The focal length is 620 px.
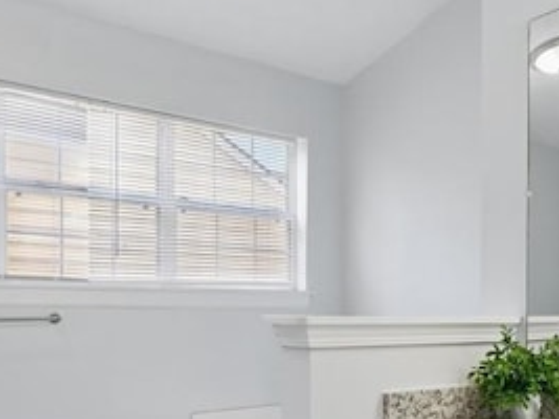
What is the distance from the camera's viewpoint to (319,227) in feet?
12.2

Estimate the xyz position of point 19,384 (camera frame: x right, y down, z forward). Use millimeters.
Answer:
(-1137, 768, 2623)

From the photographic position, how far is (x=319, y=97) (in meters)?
3.82

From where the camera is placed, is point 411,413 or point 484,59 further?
point 484,59

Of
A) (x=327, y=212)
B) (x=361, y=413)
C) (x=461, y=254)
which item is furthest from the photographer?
(x=327, y=212)

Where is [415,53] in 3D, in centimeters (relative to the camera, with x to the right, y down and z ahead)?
(71, -79, 346)

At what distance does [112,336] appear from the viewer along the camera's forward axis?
9.49 ft

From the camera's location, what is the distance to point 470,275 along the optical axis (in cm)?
298

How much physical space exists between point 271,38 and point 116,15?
786 millimetres

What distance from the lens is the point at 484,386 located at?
175 centimetres

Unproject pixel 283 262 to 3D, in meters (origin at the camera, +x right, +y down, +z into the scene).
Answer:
(0.02, 0.33, 3.63)

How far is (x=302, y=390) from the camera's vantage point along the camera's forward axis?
153 centimetres

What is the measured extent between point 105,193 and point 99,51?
66 centimetres

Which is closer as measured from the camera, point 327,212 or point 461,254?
point 461,254

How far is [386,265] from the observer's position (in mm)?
3454

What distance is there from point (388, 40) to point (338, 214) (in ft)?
3.22

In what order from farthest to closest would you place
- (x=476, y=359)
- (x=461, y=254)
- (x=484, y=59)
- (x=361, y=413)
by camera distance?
(x=461, y=254) → (x=484, y=59) → (x=476, y=359) → (x=361, y=413)

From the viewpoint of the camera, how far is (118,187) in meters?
3.10

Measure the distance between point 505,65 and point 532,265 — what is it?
0.70m

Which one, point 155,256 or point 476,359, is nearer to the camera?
point 476,359

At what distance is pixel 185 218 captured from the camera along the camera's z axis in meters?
3.30

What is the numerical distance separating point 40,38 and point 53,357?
1.42m

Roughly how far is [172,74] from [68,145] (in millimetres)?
656
